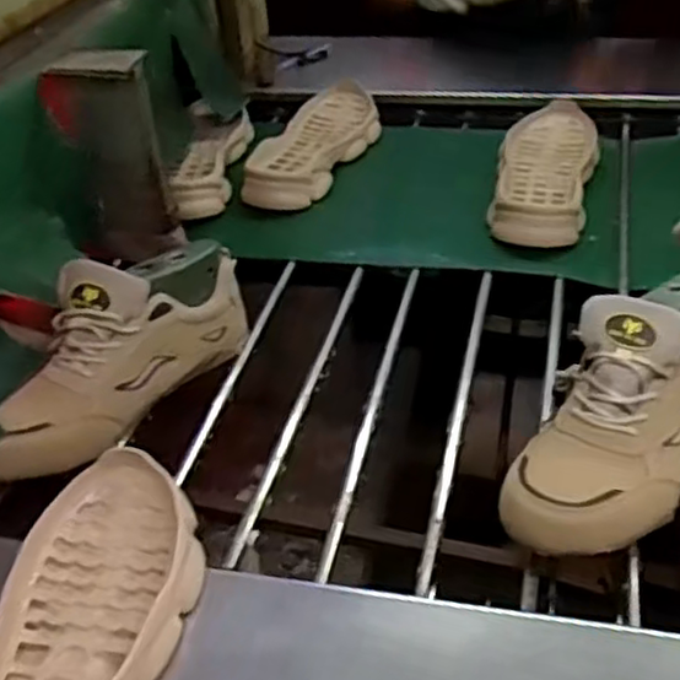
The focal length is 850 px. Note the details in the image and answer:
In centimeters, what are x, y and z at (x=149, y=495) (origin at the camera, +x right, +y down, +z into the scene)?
(-13.6, 11.1, 61.1)

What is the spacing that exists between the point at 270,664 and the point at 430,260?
518 millimetres

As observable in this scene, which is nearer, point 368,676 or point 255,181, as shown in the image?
point 368,676

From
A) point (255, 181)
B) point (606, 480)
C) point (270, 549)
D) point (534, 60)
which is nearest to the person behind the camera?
point (606, 480)

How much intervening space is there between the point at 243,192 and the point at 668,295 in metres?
0.554

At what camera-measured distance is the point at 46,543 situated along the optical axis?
57.8 centimetres

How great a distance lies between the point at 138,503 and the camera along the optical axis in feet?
1.995

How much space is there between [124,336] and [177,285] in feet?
0.217

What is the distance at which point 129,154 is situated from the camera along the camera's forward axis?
835 millimetres

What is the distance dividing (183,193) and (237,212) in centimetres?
9.4

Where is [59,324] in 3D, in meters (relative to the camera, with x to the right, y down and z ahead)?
(-0.235, -0.013, 0.717)

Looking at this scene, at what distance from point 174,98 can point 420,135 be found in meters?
0.326

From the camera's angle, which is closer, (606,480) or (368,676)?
(368,676)

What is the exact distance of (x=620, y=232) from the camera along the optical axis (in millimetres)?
929

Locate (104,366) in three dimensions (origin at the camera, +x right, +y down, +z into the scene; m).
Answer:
(-0.191, 0.021, 0.696)

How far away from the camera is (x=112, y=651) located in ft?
1.703

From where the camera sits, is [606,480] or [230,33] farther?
[230,33]

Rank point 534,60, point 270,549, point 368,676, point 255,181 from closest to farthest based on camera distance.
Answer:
point 368,676, point 270,549, point 255,181, point 534,60

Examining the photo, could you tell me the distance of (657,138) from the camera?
1108 millimetres

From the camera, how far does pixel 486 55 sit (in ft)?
5.032

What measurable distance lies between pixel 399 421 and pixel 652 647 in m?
0.606

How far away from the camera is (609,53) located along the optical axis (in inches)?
59.79

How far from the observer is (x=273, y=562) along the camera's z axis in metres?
0.886
